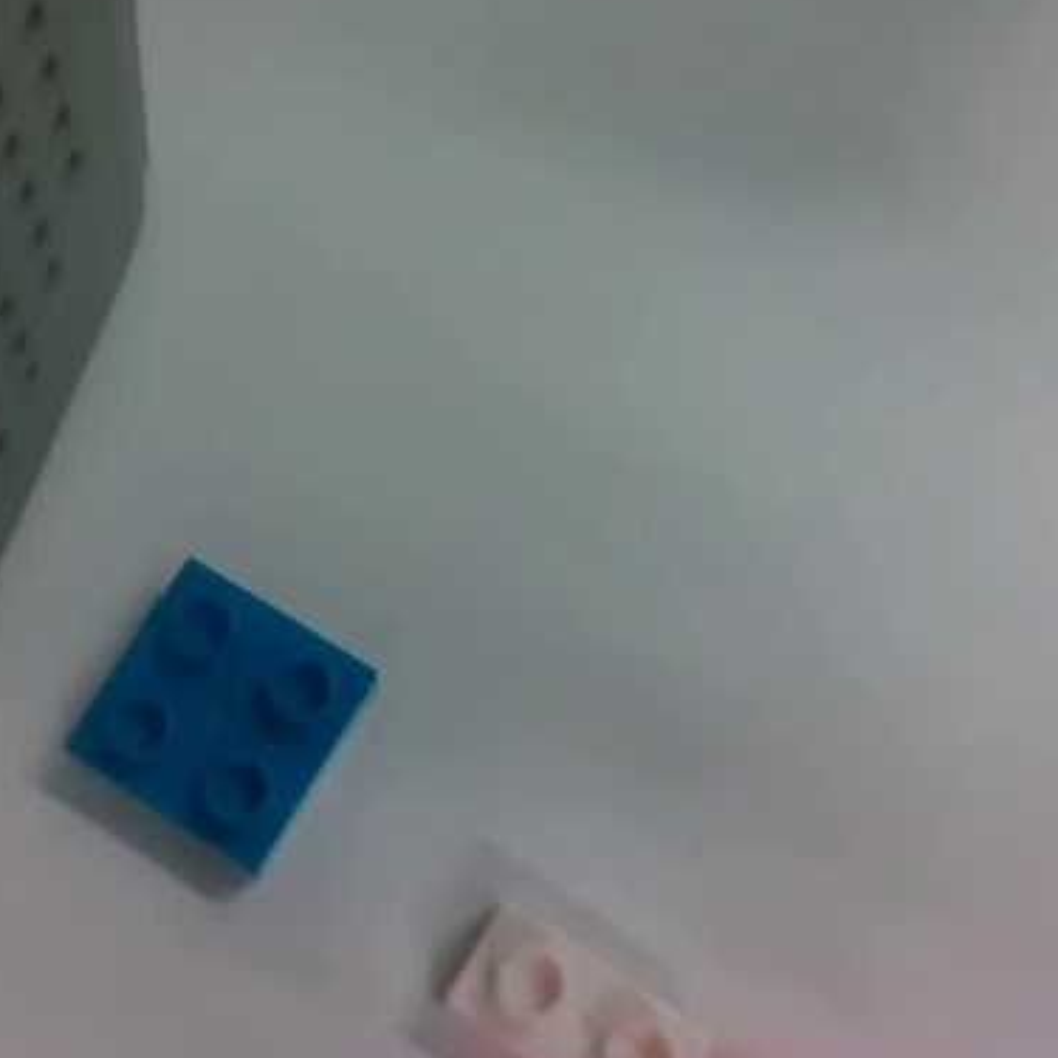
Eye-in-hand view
Quick check: width of the blue block?
A: 3.1 cm
B: 5.3 cm

A

